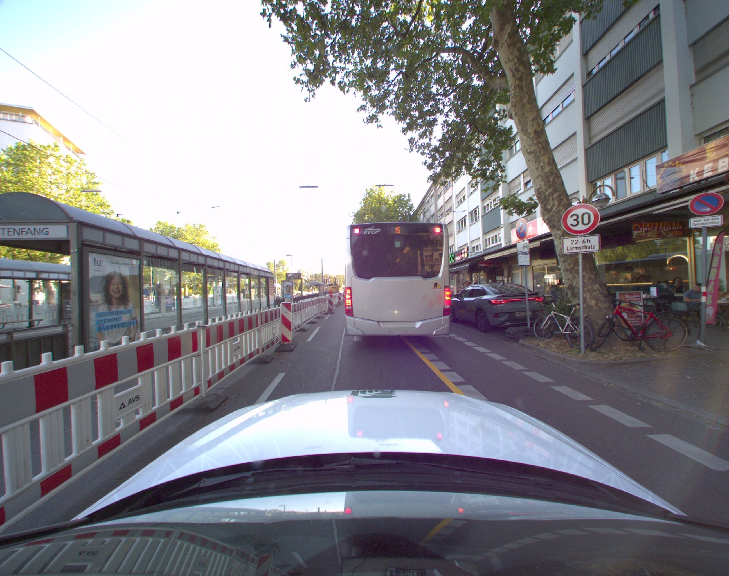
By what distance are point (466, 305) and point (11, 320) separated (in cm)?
1972

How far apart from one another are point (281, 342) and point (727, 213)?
41.9 feet

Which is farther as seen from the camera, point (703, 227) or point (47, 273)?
point (47, 273)

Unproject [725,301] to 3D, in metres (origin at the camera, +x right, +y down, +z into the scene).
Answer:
(9.22, 0.38, 7.06)

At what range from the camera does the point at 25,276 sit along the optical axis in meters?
11.2

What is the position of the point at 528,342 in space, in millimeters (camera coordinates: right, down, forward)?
(3915, 1361, 6700)

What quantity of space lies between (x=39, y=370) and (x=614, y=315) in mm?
9847

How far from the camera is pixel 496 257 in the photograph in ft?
64.1

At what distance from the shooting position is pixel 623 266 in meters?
16.7

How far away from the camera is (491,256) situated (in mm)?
17296

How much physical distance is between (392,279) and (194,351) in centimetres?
411

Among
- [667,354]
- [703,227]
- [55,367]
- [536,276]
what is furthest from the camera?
[536,276]

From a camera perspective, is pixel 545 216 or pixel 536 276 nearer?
pixel 545 216

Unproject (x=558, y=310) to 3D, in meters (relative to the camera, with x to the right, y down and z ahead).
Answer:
(4.47, 0.56, 6.46)

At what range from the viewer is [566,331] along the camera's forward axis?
6.08m

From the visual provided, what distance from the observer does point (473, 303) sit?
31.4ft

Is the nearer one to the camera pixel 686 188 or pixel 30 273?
pixel 686 188

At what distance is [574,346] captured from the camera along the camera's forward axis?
5.77 metres

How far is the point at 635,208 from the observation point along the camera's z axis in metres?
8.26

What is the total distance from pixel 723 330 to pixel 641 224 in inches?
136

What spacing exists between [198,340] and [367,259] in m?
3.85

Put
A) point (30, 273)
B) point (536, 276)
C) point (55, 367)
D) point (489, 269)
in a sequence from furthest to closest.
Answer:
point (489, 269) → point (536, 276) → point (30, 273) → point (55, 367)

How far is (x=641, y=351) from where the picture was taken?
5.29 m
